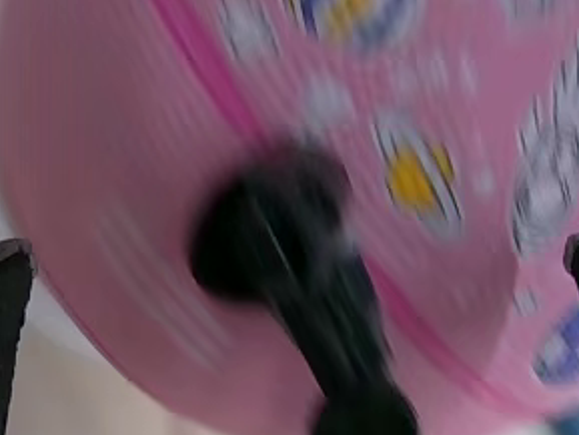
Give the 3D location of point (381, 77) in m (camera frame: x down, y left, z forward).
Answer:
(-0.019, -0.012, 0.109)

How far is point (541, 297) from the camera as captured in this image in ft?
0.412

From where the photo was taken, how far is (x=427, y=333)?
12.1cm

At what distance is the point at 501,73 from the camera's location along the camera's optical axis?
119 mm

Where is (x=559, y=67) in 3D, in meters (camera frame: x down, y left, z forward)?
(-0.023, -0.041, 0.123)

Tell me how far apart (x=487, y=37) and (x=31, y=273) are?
7.4cm

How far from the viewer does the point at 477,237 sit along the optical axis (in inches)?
4.72

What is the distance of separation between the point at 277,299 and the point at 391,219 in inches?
1.15

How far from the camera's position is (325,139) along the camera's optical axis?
107mm

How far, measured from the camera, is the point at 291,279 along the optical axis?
92 mm

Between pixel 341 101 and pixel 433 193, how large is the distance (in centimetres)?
2.1

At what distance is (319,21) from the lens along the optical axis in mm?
107

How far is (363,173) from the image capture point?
0.111m

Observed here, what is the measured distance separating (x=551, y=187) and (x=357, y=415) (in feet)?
0.170

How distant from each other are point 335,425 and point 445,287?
3.5cm

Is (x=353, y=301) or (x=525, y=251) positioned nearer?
(x=353, y=301)

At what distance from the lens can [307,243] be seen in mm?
92

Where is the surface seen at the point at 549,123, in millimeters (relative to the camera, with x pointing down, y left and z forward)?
(-14, -39, 122)

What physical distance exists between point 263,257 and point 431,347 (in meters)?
0.042
